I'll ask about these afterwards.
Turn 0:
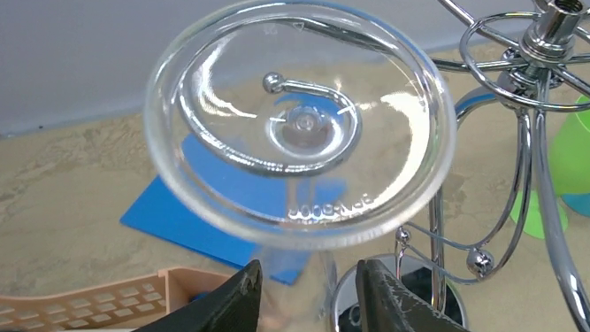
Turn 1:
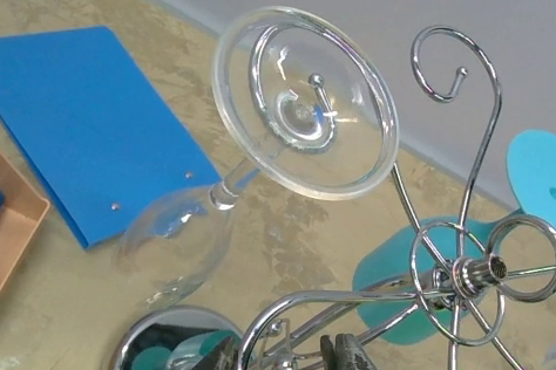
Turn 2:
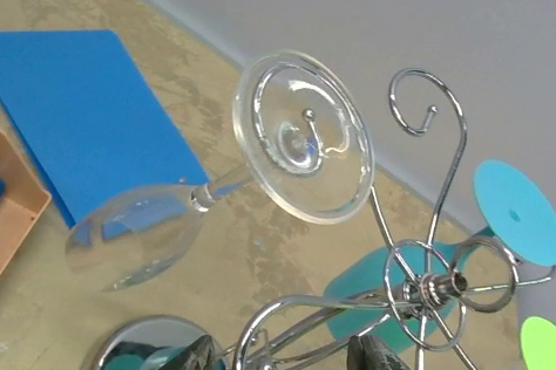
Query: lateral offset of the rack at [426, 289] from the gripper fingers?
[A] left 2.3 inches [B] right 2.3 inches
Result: B
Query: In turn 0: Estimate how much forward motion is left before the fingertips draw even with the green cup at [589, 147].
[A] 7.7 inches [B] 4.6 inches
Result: A
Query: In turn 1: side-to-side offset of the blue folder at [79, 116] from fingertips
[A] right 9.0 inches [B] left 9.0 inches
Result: B
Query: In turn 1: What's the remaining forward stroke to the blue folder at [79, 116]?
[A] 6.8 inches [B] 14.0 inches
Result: B
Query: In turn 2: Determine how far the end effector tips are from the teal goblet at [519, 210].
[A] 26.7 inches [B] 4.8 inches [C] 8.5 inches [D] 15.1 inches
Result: C
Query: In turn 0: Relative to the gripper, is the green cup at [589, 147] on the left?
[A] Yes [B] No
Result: B
